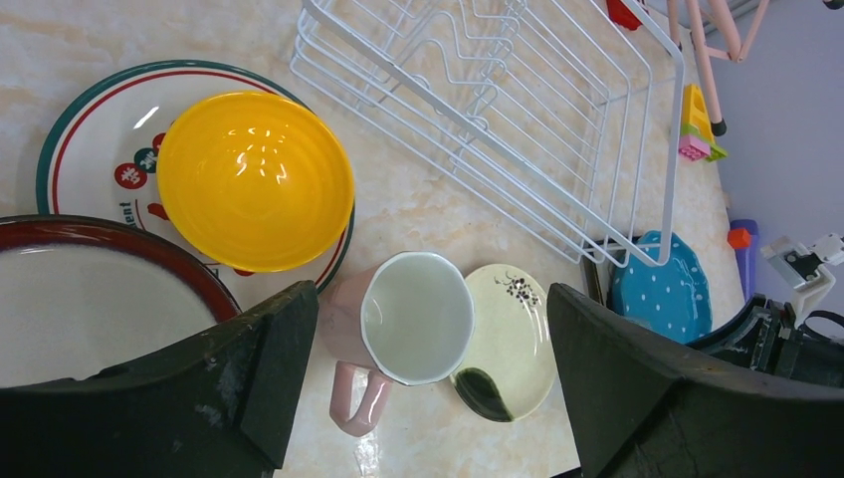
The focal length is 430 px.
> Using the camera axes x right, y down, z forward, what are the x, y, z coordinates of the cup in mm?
(-26, 59, 344)
